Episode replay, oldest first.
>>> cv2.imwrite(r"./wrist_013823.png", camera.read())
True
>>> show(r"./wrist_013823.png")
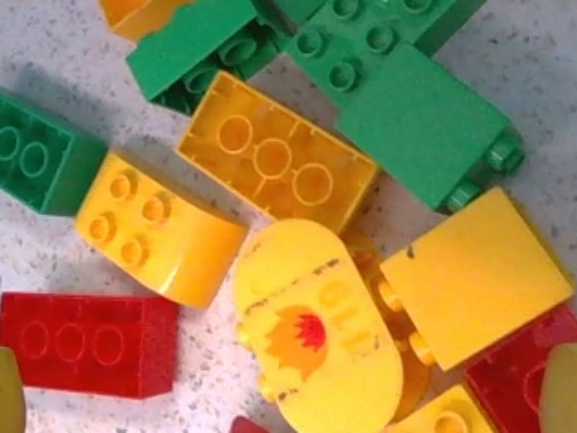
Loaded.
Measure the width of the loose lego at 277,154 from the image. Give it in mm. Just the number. 32
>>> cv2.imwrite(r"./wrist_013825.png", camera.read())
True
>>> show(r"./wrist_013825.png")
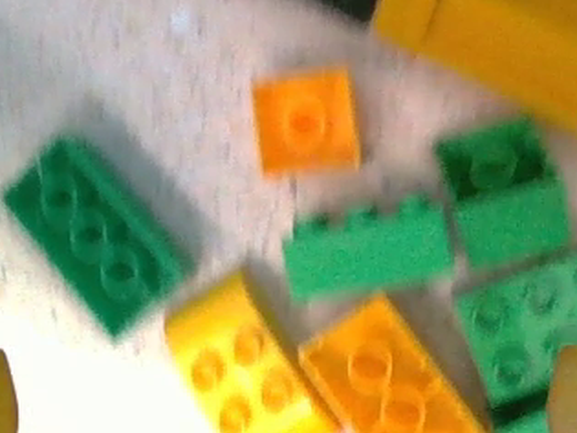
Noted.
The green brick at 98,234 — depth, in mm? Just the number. 238
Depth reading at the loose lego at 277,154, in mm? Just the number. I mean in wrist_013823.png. 228
